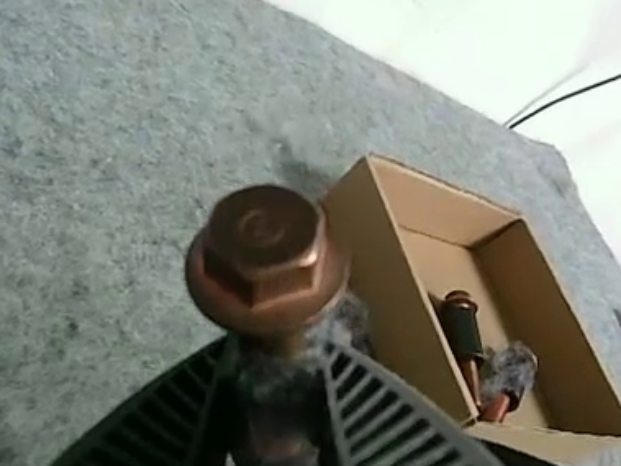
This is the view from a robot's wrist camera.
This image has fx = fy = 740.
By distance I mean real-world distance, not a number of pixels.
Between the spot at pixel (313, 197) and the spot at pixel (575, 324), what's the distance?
174 millimeters
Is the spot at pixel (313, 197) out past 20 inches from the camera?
No
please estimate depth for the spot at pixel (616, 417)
409 millimeters
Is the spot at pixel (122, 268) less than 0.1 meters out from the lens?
No
